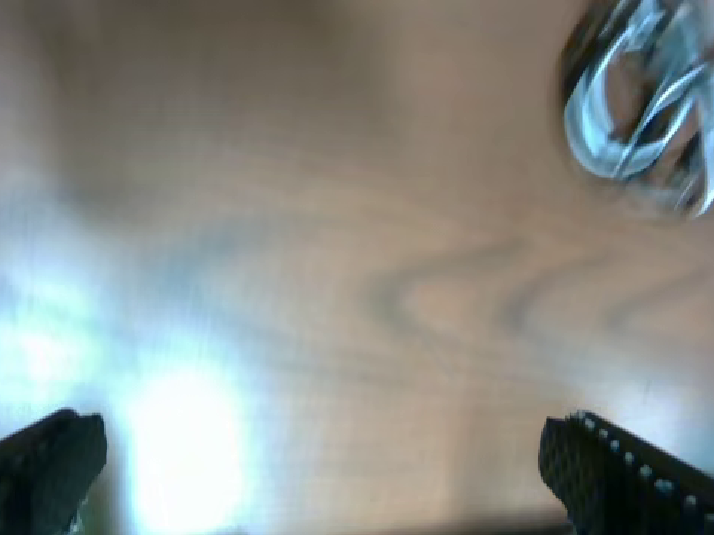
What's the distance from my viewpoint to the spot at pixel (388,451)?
29.4 centimeters.
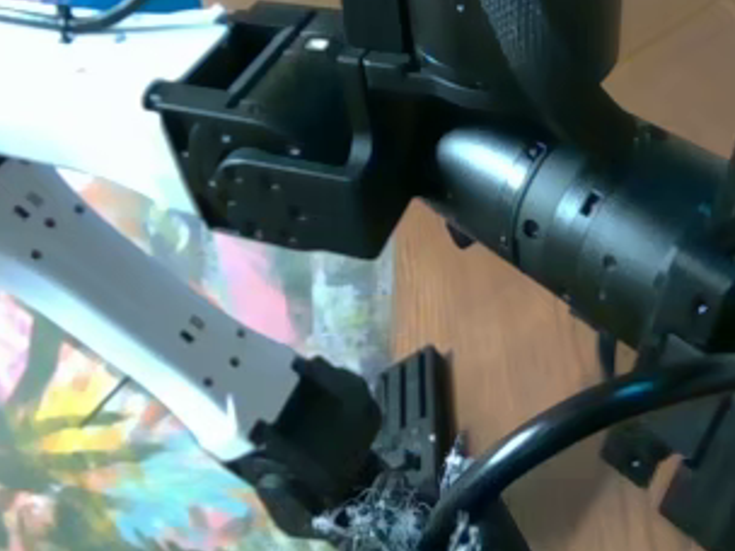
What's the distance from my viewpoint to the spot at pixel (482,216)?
21.6 centimeters.
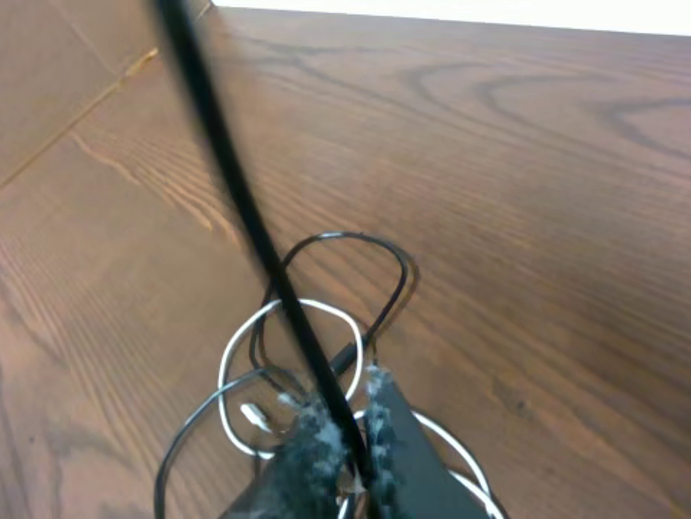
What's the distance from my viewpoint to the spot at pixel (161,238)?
48.2 centimeters.
